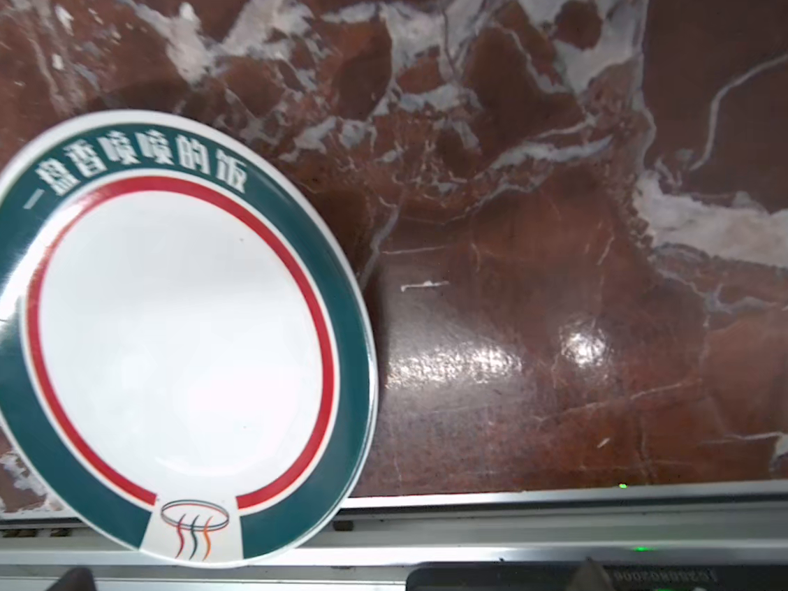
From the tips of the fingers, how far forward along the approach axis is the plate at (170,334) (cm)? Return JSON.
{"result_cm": 12.0}

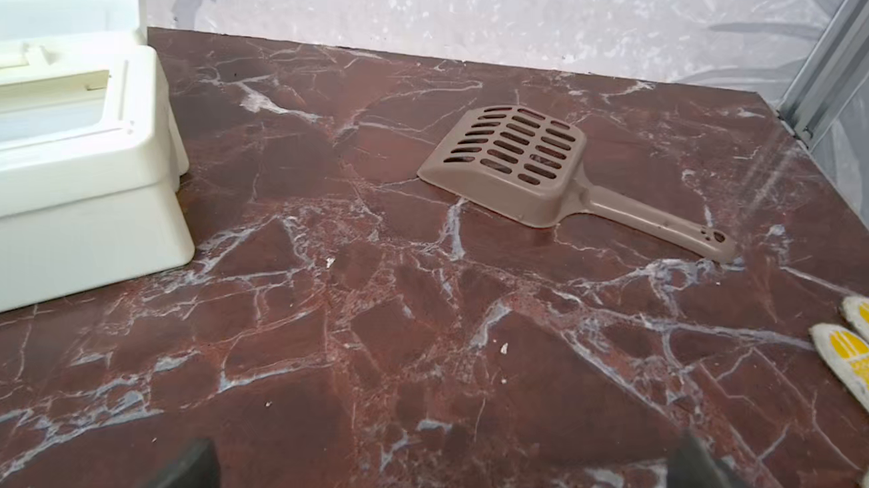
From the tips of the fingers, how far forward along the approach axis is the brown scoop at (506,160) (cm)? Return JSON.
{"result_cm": 20.8}

